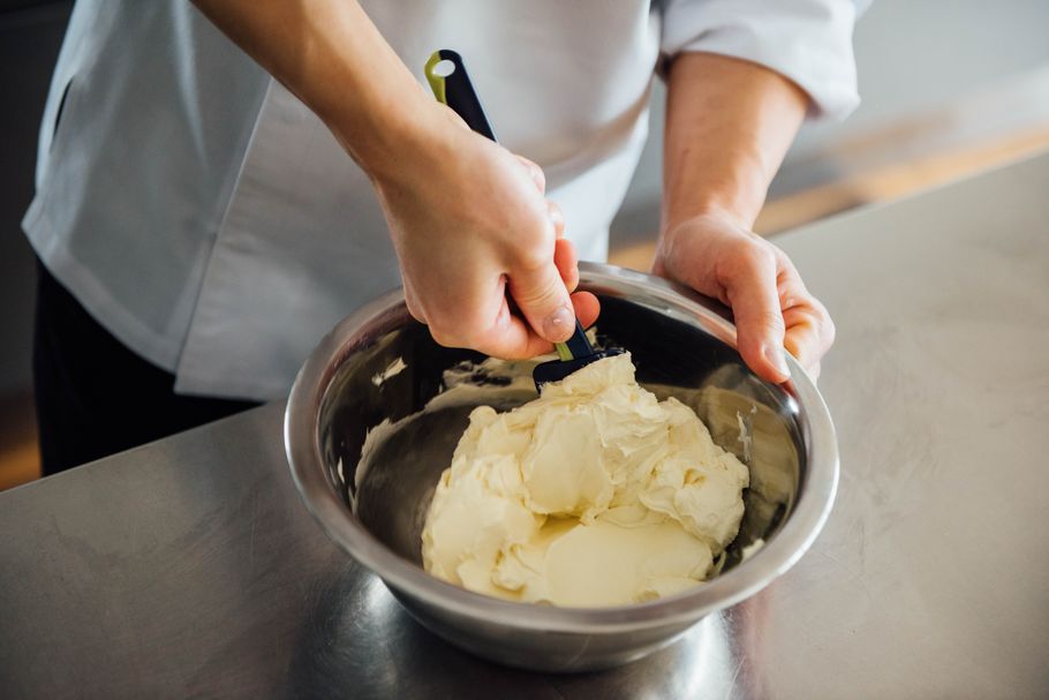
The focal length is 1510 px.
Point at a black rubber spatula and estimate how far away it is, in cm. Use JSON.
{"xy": [474, 118], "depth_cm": 85.8}
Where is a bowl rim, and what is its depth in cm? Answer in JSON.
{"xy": [565, 617], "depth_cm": 71.4}
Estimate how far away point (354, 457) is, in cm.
87.2
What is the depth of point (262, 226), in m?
1.00
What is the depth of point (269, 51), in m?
0.76
